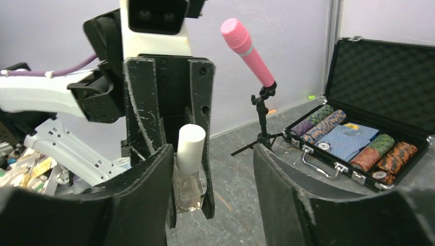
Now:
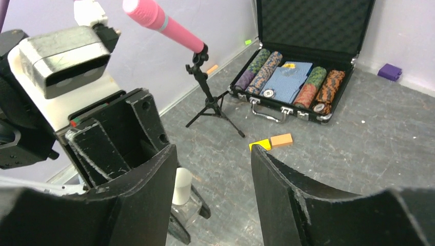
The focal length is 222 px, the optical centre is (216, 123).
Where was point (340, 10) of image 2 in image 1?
[422, 83]
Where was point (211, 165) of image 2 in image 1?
[246, 198]
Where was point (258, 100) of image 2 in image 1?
[312, 150]
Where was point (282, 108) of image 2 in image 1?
[336, 164]
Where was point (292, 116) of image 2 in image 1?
[345, 176]
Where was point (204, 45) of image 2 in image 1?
[274, 82]
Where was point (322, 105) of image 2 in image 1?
[383, 174]
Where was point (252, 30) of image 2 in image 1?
[318, 88]
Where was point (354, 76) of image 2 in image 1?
[428, 156]
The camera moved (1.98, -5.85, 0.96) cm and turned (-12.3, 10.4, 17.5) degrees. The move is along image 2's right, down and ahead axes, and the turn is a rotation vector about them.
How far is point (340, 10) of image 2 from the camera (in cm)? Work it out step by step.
In image 1: (422, 83)
Lens distortion: small
With the camera's turn undone = (422, 83) rotated by (12.3, -10.4, -17.5) degrees = (345, -12)
Disparity in y = -12 - 10 = -22 px
Pixels from centre = -12 - 123 = -135 px
Depth = (focal length · move down - pixels from centre · move ahead) / disparity = (222 · (-5.85) - (-135) · 0.96) / (-22) = (-1298.7 - (-129.6)) / (-22) = -1169.1 / (-22) = 53.1 cm
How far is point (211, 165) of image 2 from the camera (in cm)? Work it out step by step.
In image 1: (246, 198)
Lens distortion: small
With the camera's turn undone = (246, 198) rotated by (12.3, -10.4, -17.5) degrees = (218, 142)
Disparity in y = 142 - 165 = -23 px
Pixels from centre = 142 - 123 = 19 px
Depth = (focal length · move down - pixels from centre · move ahead) / disparity = (222 · (-5.85) - 19 · 0.96) / (-23) = (-1298.7 - 18.24) / (-23) = -1316.94 / (-23) = 57.3 cm
